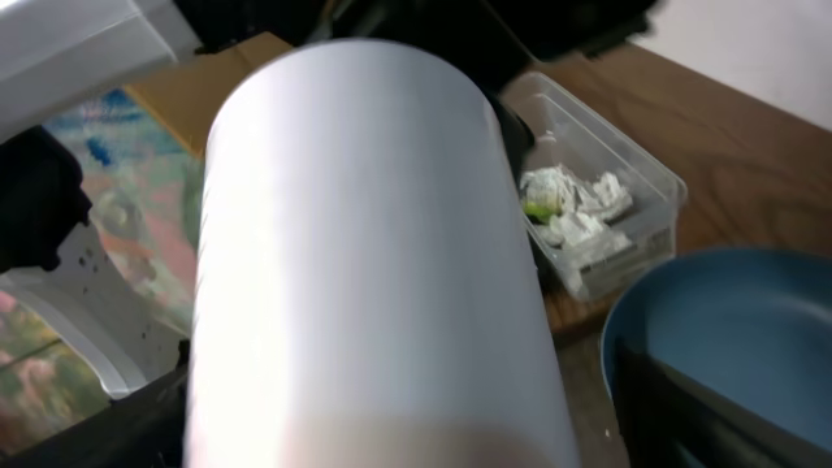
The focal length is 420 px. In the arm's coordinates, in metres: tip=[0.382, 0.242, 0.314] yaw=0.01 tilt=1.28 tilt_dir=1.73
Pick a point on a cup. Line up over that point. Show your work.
Cup: at (364, 260)
Spot straight below the gripper: (411, 386)
Error right in the picture ≈ 0.012 m, after correcting for the viewing angle (in raw pixels, the point is left of the landing spot)
Error up in the picture ≈ 0.000 m
Picture right, in the arm's axes = (cos(yaw), sin(yaw)) = (cos(0.01), sin(0.01)) = (1.000, 0.010)
Picture up, in the arm's axes = (-sin(yaw), cos(yaw)) = (-0.010, 1.000)
Move = error right × picture right + error up × picture up = 0.012 × (1.000, 0.010) + 0.000 × (-0.010, 1.000) = (0.012, 0.000) m
Goal = tip + move = (0.382, 0.242) + (0.012, 0.000) = (0.394, 0.242) m
Distance to move = √(0.012² + 0.000²) = 0.012 m
Lined up before the move (within 0.02 m)? 0.012 < 0.02, so yes
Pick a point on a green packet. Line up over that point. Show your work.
Green packet: at (538, 209)
Spot straight below the gripper: (411, 386)
Error right in the picture ≈ 0.024 m
Error up in the picture ≈ 0.342 m
Picture right, in the arm's axes = (cos(yaw), sin(yaw)) = (cos(0.01), sin(0.01)) = (1.000, 0.010)
Picture up, in the arm's axes = (-sin(yaw), cos(yaw)) = (-0.010, 1.000)
Move = error right × picture right + error up × picture up = 0.024 × (1.000, 0.010) + 0.342 × (-0.010, 1.000) = (0.021, 0.342) m
Goal = tip + move = (0.382, 0.242) + (0.021, 0.342) = (0.403, 0.584) m
Distance to move = √(0.021² + 0.342²) = 0.343 m
Lined up before the move (within 0.02 m)? 0.343 ≥ 0.02, so no
